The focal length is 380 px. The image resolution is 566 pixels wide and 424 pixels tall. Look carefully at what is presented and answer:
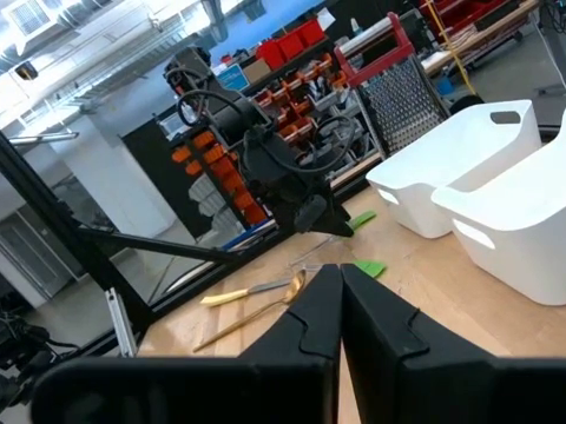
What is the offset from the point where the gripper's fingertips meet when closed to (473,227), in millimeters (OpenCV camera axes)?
(143, -6, 201)

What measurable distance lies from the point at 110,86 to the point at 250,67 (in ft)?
9.855

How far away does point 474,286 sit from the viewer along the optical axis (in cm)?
35.0

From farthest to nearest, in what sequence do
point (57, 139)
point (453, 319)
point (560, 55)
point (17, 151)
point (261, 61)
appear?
point (57, 139) → point (560, 55) → point (261, 61) → point (17, 151) → point (453, 319)

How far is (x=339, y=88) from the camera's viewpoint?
230.3 centimetres

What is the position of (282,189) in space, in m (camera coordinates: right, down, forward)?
(0.000, -0.034, 0.568)

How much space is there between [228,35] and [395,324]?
5.010 metres

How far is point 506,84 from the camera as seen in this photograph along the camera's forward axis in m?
3.716

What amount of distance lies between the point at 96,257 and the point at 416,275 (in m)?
0.604

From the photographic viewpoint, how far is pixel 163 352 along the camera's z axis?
62.4 cm

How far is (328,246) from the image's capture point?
620 mm

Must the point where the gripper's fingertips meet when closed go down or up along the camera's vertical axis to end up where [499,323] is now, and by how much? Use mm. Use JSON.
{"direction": "down", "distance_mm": 71}

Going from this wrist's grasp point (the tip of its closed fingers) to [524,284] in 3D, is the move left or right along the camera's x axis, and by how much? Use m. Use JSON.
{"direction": "right", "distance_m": 0.176}

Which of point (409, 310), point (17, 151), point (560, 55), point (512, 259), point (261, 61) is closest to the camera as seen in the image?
point (409, 310)

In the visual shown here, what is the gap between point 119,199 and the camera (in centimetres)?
484.9

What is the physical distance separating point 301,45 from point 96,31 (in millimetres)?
3031

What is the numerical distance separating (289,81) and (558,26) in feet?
6.911

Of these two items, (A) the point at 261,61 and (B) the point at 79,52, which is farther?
(B) the point at 79,52

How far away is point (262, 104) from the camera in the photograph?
2326 millimetres

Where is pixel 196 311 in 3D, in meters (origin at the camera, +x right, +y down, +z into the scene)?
(-0.158, 0.183, 0.703)

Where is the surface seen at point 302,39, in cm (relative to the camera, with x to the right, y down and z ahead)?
(12.0, -103.8, 228.8)

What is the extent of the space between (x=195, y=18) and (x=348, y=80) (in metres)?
4.521

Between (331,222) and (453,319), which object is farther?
(331,222)

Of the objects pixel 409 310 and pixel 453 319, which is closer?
pixel 409 310

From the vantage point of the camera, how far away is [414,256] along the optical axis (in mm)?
453

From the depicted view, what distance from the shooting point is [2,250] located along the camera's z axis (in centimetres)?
452.4

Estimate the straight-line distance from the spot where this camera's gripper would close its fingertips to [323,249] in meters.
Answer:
0.519
